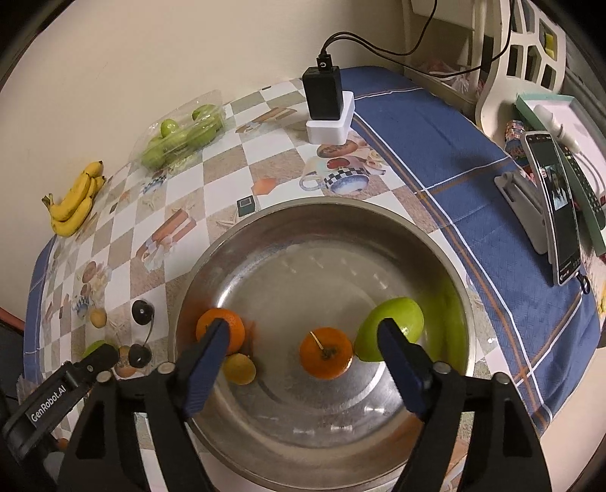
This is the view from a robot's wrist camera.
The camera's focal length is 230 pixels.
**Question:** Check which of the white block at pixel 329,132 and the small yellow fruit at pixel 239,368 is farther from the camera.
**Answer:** The white block

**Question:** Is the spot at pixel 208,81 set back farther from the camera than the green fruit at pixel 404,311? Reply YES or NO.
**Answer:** YES

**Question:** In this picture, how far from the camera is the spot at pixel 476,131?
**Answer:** Approximately 24.7 centimeters

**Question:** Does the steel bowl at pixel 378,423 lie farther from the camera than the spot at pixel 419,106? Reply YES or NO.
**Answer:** NO

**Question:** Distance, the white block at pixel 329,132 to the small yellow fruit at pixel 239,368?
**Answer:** Approximately 27.5 centimeters

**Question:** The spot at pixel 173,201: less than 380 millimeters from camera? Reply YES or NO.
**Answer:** YES

